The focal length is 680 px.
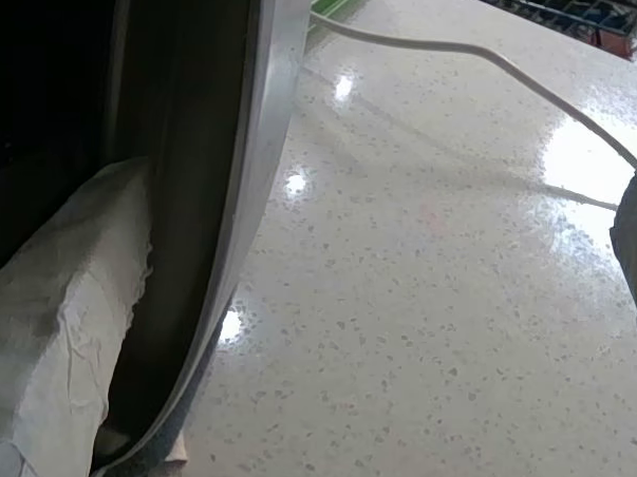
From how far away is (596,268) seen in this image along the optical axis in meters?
0.430

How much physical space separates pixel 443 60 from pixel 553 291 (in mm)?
246

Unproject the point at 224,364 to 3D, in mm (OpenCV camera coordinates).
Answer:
(-43, 57, 311)

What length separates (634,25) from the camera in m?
1.040

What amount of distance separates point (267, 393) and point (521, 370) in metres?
0.136

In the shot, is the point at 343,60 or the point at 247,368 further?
the point at 343,60

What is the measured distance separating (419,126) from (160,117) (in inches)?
15.06

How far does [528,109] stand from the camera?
547mm

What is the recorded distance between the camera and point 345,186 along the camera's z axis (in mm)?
426

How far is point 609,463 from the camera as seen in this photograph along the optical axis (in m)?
0.326

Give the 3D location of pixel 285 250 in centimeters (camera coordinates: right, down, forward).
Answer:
(-1.9, 0.7, 37.4)

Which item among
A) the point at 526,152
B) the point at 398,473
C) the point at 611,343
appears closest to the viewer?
the point at 398,473

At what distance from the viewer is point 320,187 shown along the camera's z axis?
420mm

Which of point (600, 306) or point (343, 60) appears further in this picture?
point (343, 60)

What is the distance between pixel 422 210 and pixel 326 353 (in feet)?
0.439

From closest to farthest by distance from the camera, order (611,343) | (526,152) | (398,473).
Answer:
(398,473), (611,343), (526,152)

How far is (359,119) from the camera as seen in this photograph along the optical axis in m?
0.477

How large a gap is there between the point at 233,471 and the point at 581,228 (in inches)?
11.54

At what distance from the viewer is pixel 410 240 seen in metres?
0.404

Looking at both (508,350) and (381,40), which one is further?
(381,40)

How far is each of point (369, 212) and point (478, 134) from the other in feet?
0.446

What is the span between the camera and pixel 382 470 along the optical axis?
0.292m

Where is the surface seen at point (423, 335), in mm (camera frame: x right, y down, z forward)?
(53, 50, 354)
